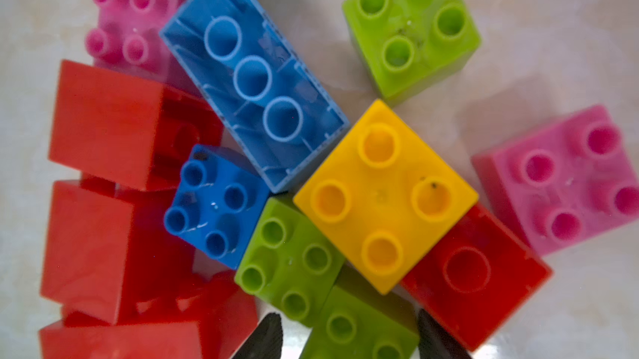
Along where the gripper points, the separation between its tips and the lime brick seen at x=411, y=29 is 1.0 inches.
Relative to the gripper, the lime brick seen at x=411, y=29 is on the right.
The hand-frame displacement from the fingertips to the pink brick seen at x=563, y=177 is 2.4 inches to the right, 2.3 inches up and 0.1 inches forward.
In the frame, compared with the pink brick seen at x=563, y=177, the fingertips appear lower.
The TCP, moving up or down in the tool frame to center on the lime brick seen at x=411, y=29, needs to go 3.6 inches up.
